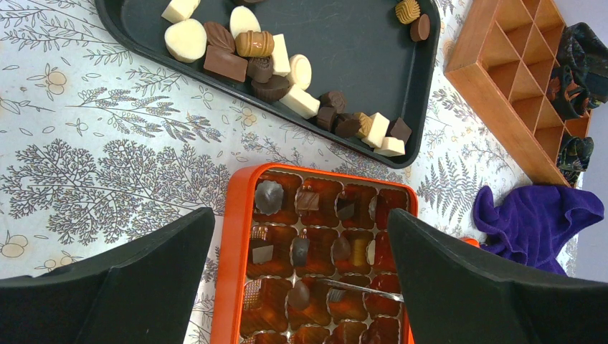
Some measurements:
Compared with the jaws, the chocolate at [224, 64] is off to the left.
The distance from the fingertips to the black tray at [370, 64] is 280mm.
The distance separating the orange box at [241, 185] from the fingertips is 106mm.
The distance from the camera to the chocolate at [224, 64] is 261mm.
